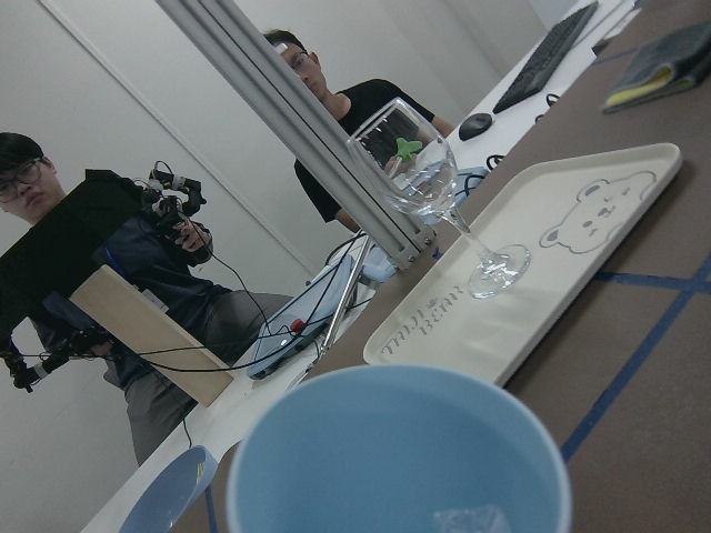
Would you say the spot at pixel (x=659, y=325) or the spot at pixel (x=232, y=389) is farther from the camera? spot at pixel (x=232, y=389)
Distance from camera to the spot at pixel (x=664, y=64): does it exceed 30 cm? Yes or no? yes
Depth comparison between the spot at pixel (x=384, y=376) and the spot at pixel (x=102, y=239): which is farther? spot at pixel (x=102, y=239)
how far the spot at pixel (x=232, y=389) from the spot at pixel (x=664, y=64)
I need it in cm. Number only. 100.1
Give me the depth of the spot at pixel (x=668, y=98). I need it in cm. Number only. 53.2
